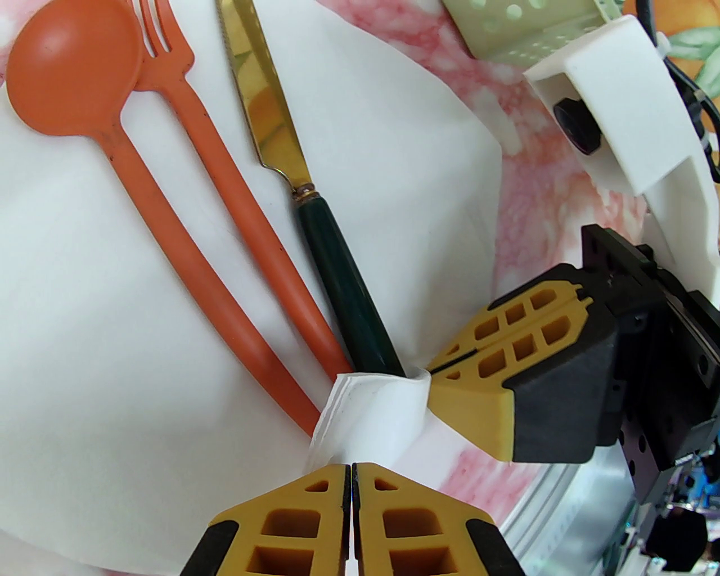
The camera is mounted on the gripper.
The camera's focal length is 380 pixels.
If this camera image were flipped horizontally twice, which side of the red-orange spoon at pixel <73, 68> would the orange fork at pixel <225, 169> be on: left or right?
A) left B) right
B) right
To make the orange fork at pixel <225, 169>'s bounding box enclose the knife at pixel <337, 270> as well, do you extend it on the right or left side?
A) left B) right
B) right
To push the red-orange spoon at pixel <73, 68> aside, should the gripper travel along the right or left part of the frame?
A) left B) right
A) left
Would a line sliding down from the top of the photo reach the orange fork at pixel <225, 169> before the knife at pixel <337, 270>?
A) no B) yes
B) yes
